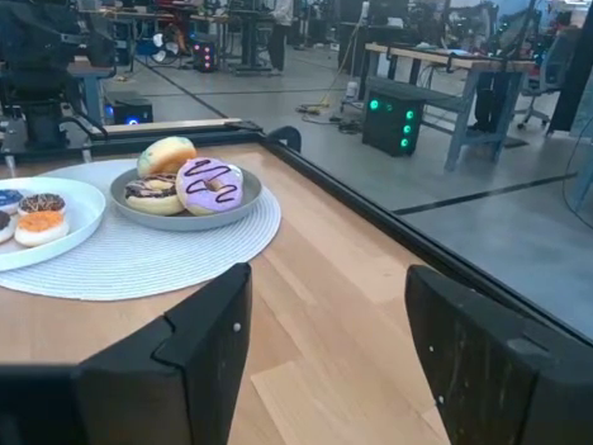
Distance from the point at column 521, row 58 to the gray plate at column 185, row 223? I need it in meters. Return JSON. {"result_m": 3.76}
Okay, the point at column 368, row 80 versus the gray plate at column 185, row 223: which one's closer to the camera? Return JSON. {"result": "gray plate at column 185, row 223"}
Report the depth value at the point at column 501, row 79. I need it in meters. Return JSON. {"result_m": 3.44}
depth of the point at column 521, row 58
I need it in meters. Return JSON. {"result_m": 3.38}
